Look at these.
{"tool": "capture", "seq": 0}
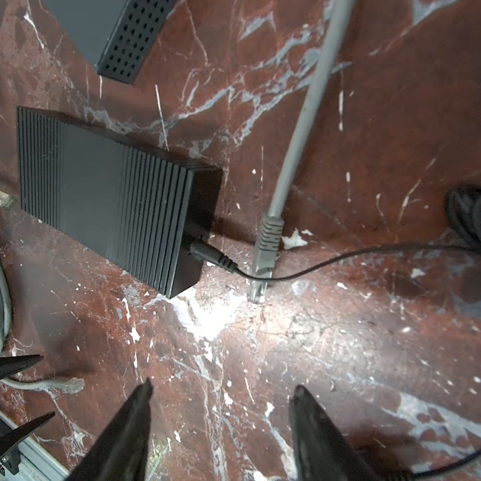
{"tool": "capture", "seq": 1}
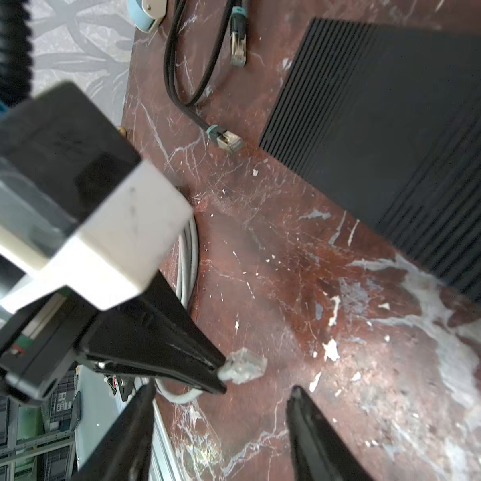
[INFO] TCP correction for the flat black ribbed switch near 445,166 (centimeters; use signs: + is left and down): -7.8, -6.8
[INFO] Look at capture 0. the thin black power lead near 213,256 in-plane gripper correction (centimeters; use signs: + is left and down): +0.1, -2.0
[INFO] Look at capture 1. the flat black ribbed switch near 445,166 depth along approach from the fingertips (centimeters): 2.9
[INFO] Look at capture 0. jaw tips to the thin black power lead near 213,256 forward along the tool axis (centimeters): 5.8
